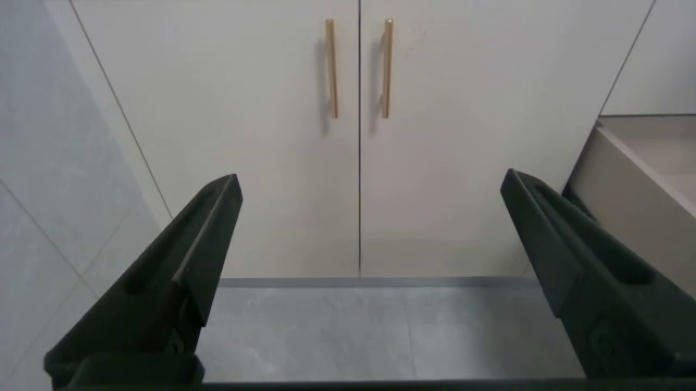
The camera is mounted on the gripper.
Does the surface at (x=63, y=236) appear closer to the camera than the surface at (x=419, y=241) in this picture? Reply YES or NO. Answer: YES
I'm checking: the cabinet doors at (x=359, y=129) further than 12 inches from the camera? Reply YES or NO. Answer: YES
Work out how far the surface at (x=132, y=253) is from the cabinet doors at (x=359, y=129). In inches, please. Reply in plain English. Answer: Just about 19.7 inches.
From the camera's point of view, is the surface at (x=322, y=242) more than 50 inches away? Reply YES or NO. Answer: NO
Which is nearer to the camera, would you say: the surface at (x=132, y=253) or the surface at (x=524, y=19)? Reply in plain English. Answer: The surface at (x=524, y=19) is closer.
